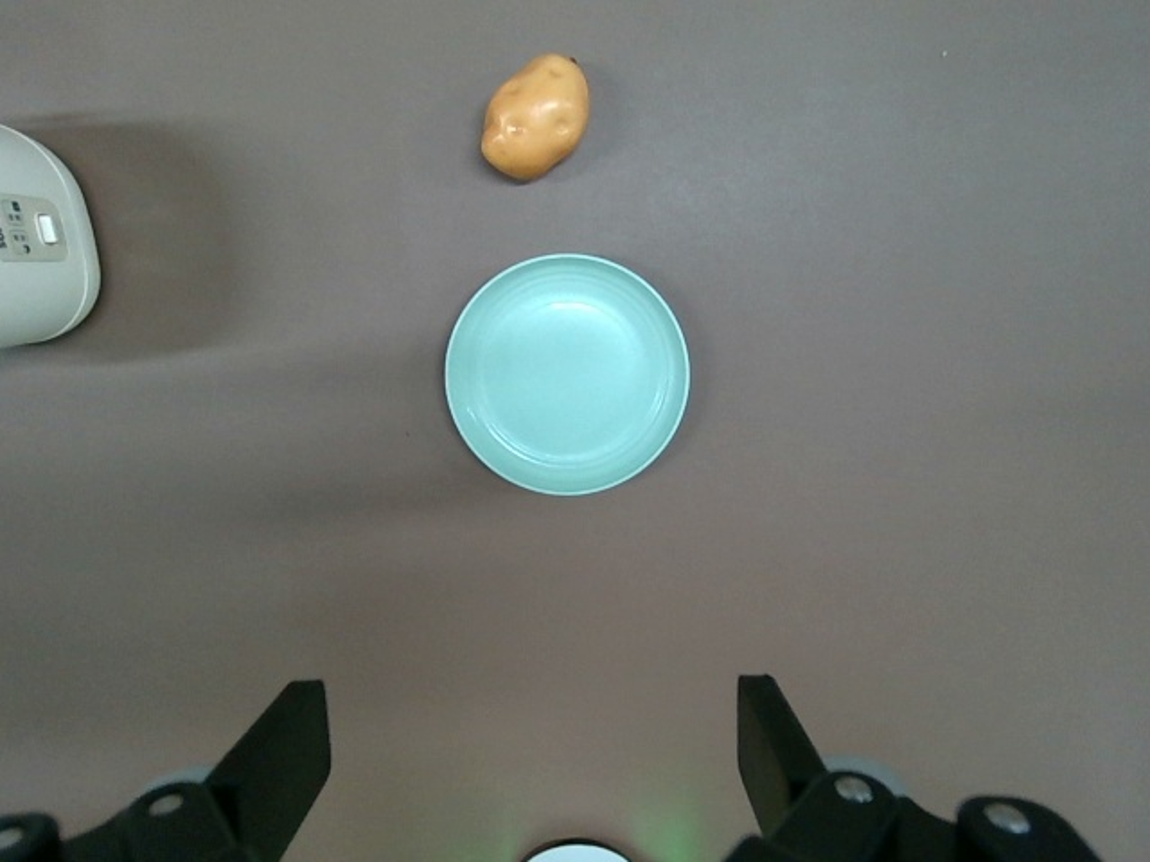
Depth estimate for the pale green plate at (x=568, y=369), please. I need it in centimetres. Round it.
56 cm

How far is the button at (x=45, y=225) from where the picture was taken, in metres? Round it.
0.47 m

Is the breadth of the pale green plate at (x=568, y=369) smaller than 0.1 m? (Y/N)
N

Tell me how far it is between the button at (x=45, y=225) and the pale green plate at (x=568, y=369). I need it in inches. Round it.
15 in

